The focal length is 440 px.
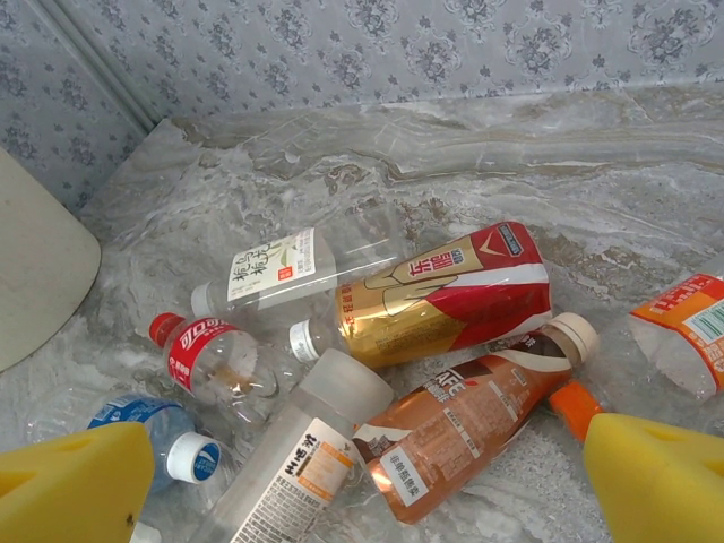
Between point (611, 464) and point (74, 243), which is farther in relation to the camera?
point (74, 243)

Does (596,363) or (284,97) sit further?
(284,97)

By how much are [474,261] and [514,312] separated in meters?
0.042

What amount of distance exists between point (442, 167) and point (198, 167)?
353mm

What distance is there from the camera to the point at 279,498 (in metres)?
0.254

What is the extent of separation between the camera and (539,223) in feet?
1.212

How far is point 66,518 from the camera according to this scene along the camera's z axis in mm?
69

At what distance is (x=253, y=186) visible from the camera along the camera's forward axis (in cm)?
54.1

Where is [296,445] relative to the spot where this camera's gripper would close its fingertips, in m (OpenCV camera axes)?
(-0.041, 0.068, 0.170)

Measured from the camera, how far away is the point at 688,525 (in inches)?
2.58

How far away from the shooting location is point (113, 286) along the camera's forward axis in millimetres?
512

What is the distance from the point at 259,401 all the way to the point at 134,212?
0.422 m

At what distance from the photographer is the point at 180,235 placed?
529 mm

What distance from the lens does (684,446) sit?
73mm

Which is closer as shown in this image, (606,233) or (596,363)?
(596,363)

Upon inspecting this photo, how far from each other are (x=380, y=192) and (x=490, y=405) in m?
0.270

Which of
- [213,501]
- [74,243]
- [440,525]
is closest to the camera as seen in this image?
[440,525]

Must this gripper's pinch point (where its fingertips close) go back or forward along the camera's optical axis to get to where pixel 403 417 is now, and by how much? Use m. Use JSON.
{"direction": "forward", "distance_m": 0.155}

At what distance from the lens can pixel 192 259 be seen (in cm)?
49.4

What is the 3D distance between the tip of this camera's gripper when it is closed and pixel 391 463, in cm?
15.2

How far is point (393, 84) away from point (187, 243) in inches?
12.66

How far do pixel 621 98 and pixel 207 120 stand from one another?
1.875 ft

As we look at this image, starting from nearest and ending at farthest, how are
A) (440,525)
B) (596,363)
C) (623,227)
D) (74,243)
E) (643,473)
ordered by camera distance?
(643,473) < (440,525) < (596,363) < (623,227) < (74,243)

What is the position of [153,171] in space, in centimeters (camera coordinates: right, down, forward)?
(-31.3, -15.0, 65.3)

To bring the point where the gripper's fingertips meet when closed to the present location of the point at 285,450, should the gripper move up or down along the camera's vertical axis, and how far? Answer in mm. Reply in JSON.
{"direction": "down", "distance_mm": 71}

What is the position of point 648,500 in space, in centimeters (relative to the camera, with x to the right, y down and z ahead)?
(4.8, 3.9, 7.4)

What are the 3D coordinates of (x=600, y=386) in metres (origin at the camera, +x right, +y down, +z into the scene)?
(0.150, 0.073, 0.278)
